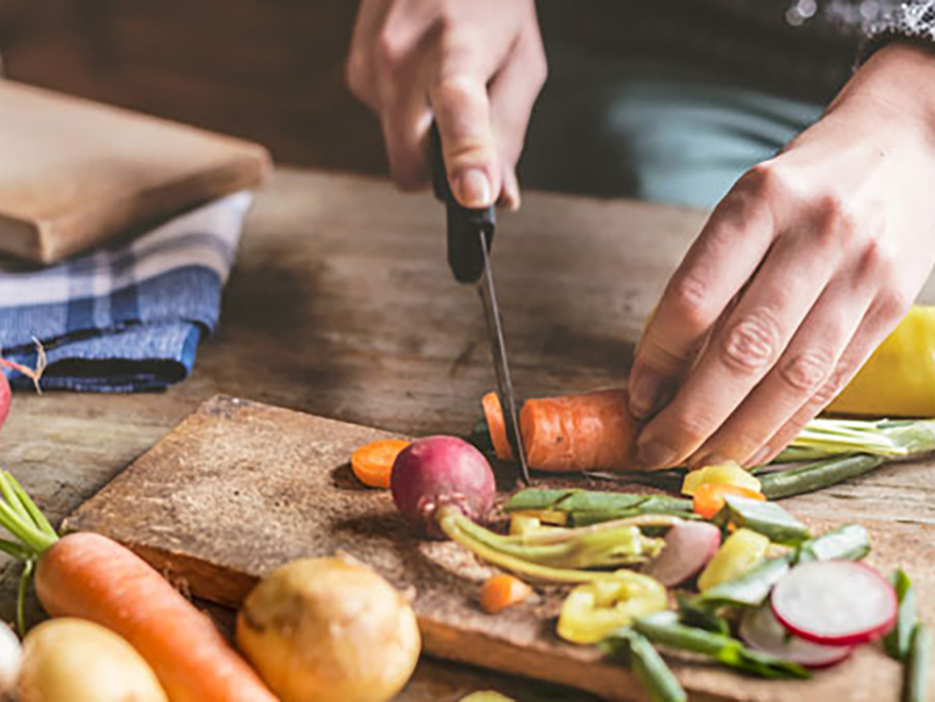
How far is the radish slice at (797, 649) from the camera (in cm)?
61.1
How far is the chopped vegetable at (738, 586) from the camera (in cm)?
62.1
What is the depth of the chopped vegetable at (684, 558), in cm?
64.0
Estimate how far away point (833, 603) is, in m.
0.614
